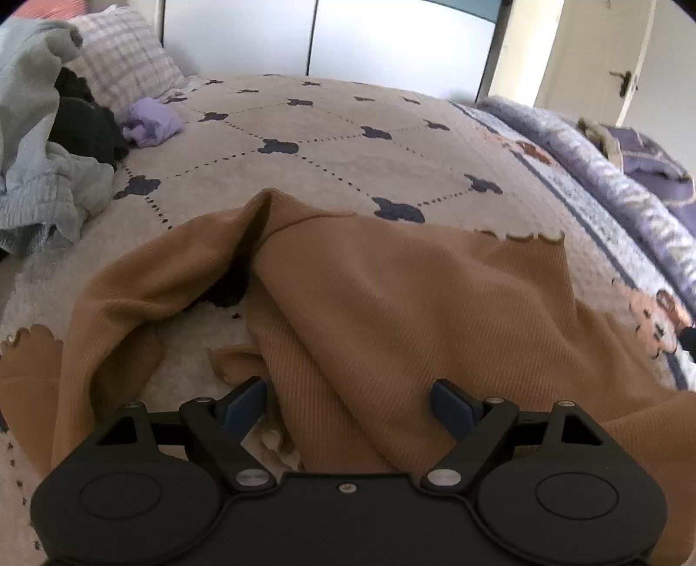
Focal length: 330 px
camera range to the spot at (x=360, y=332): 144 mm
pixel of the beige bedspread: (x=326, y=144)
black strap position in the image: black strap not found
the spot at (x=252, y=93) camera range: 665 mm
